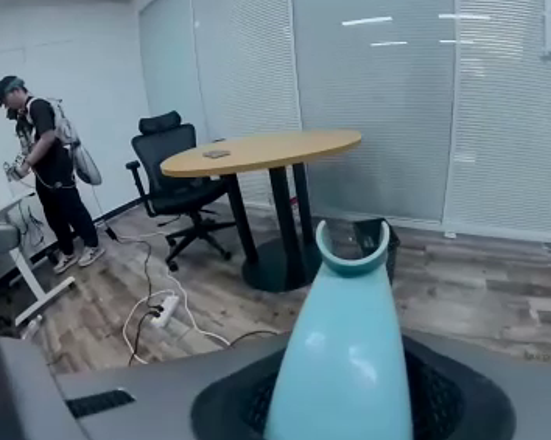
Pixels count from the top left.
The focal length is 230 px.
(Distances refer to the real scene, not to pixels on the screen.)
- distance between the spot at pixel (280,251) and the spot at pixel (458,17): 181 cm.
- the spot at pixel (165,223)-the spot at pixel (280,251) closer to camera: The spot at pixel (280,251).
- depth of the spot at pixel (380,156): 143 cm.
